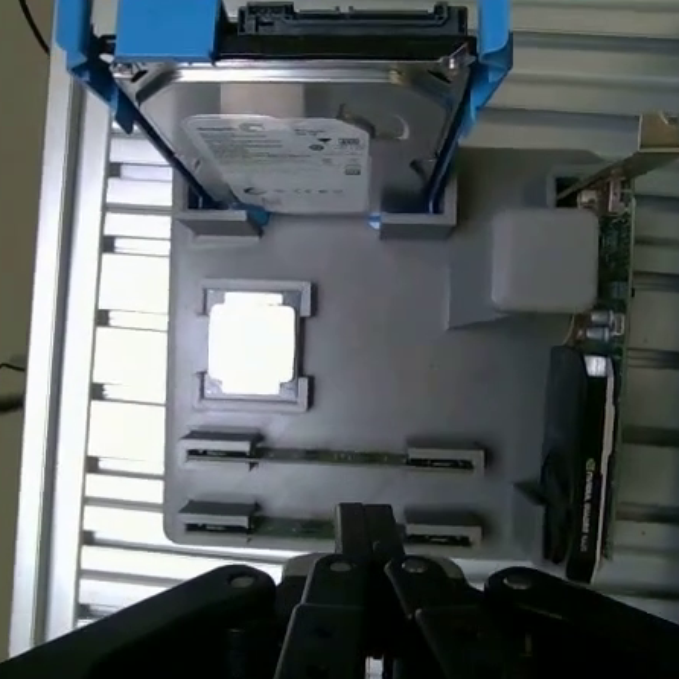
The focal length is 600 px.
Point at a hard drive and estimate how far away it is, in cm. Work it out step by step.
Location: (285, 110)
Opposite edges: (106, 99), (484, 103)
Size in pixels = √((484 - 106)² + (103 - 99)²) = 378 px
Actual size ≈ 11.0 cm
Distance from the camera = focal length × actual size / size in pixels = 600 × 11.0 / 378 = 17.5 cm
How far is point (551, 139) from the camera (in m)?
0.306
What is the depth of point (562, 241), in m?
0.161
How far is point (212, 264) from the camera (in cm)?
30.6
